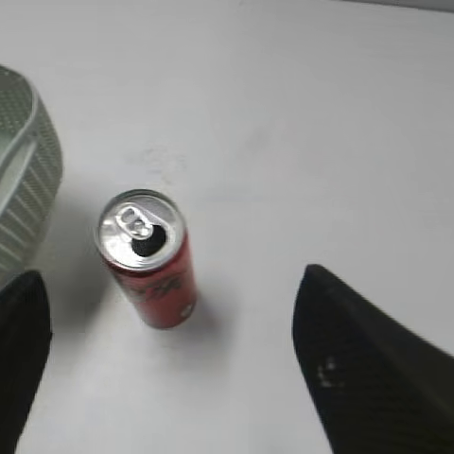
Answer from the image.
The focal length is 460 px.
**How wide is the cola at (149,257), for grasping purposes? Reply in plain English.**
Probably around 50 millimetres.

